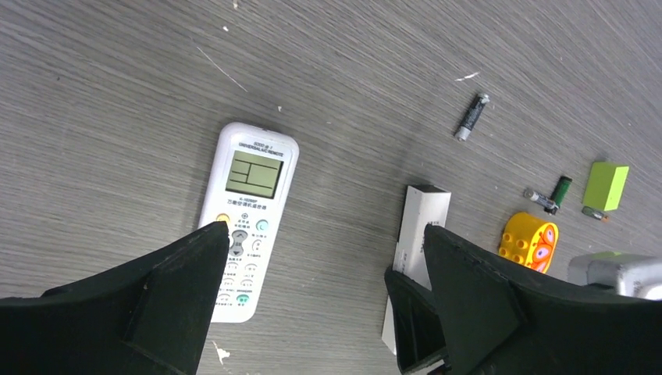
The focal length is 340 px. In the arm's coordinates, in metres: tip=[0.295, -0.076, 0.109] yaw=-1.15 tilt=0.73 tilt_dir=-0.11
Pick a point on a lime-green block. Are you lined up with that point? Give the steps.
Lime-green block: pixel (607, 177)
Where the gripper would land if it went straight down: (277, 189)
Offset right in the image ≈ 0.366 m
Offset up in the image ≈ -0.026 m, ignoring height (the point only appears above the landing spot because of the viewpoint)
Image right, in the arm's axes = (cos(yaw), sin(yaw)) = (cos(-1.15), sin(-1.15)) = (0.408, -0.913)
Image up, in the arm's axes = (-sin(yaw), cos(yaw)) = (0.913, 0.408)
Move = offset right · image right + offset up · image up = 0.366 · (0.408, -0.913) + (-0.026) · (0.913, 0.408) = (0.126, -0.345) m
New position = tip + move = (0.295, -0.076) + (0.126, -0.345) = (0.421, -0.421) m
Distance to move = √(0.126² + (-0.345)²) = 0.367 m
Lined up (within 0.02 m)? 0.367 ≥ 0.02, so no
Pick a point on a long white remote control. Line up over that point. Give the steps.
Long white remote control: pixel (256, 156)
Where the gripper would land if it went straight down: (277, 189)
Offset right in the image ≈ -0.013 m
Offset up in the image ≈ 0.022 m
Image right, in the arm's axes = (cos(yaw), sin(yaw)) = (cos(-1.15), sin(-1.15)) = (0.408, -0.913)
Image up, in the arm's axes = (-sin(yaw), cos(yaw)) = (0.913, 0.408)
Move = offset right · image right + offset up · image up = -0.013 · (0.408, -0.913) + 0.022 · (0.913, 0.408) = (0.015, 0.021) m
New position = tip + move = (0.295, -0.076) + (0.015, 0.021) = (0.310, -0.055) m
Distance to move = √(0.015² + 0.021²) = 0.026 m
Lined up to begin with (within 0.02 m)? 0.026 ≥ 0.02, so no
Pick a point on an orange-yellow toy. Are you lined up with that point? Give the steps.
Orange-yellow toy: pixel (529, 238)
Where the gripper would land if it went straight down: (277, 189)
Offset right in the image ≈ 0.243 m
Offset up in the image ≈ -0.074 m
Image right, in the arm's axes = (cos(yaw), sin(yaw)) = (cos(-1.15), sin(-1.15)) = (0.408, -0.913)
Image up, in the arm's axes = (-sin(yaw), cos(yaw)) = (0.913, 0.408)
Move = offset right · image right + offset up · image up = 0.243 · (0.408, -0.913) + (-0.074) · (0.913, 0.408) = (0.032, -0.252) m
New position = tip + move = (0.295, -0.076) + (0.032, -0.252) = (0.327, -0.328) m
Distance to move = √(0.032² + (-0.252)²) = 0.254 m
Lined up (within 0.02 m)? 0.254 ≥ 0.02, so no
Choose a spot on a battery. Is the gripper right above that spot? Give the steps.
Battery: pixel (481, 101)
Where the gripper would land if it went straight down: (277, 189)
Offset right in the image ≈ 0.178 m
Offset up in the image ≈ 0.054 m
Image right, in the arm's axes = (cos(yaw), sin(yaw)) = (cos(-1.15), sin(-1.15)) = (0.408, -0.913)
Image up, in the arm's axes = (-sin(yaw), cos(yaw)) = (0.913, 0.408)
Move = offset right · image right + offset up · image up = 0.178 · (0.408, -0.913) + 0.054 · (0.913, 0.408) = (0.122, -0.140) m
New position = tip + move = (0.295, -0.076) + (0.122, -0.140) = (0.417, -0.216) m
Distance to move = √(0.122² + (-0.140)²) = 0.186 m
Lined up (within 0.02 m)? 0.186 ≥ 0.02, so no
